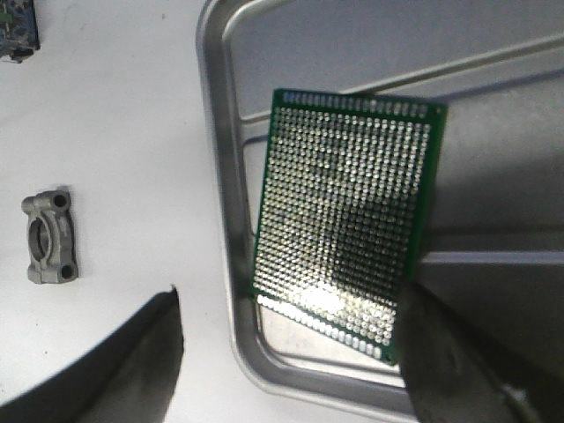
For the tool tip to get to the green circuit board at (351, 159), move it 1.9 centimeters to the right, 3.6 centimeters up and 3.4 centimeters forward.
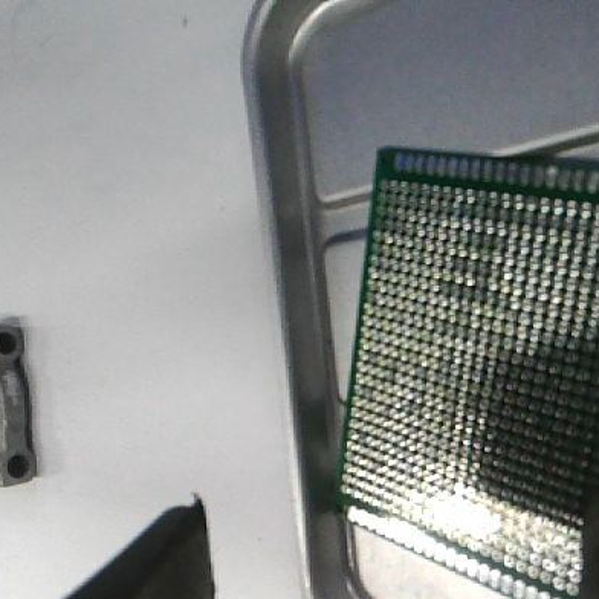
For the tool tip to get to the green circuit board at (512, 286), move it 2.1 centimeters to the right, 3.4 centimeters up and 3.3 centimeters forward.
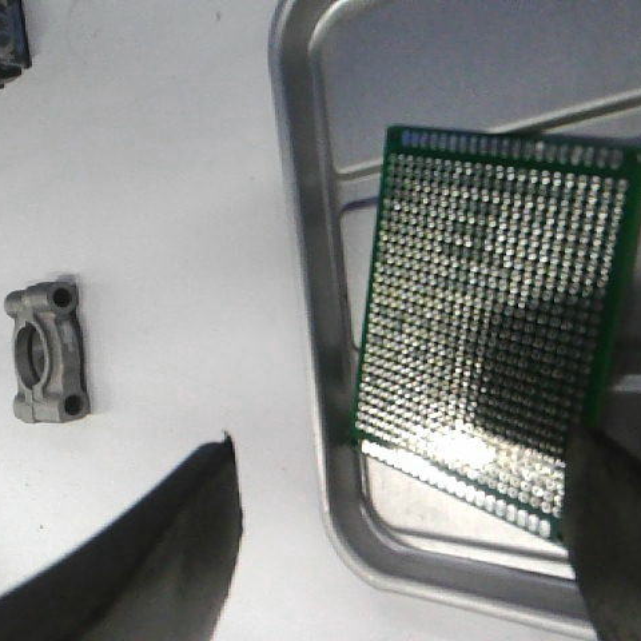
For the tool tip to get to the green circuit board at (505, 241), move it 2.1 centimeters to the right, 3.6 centimeters up and 3.3 centimeters forward.
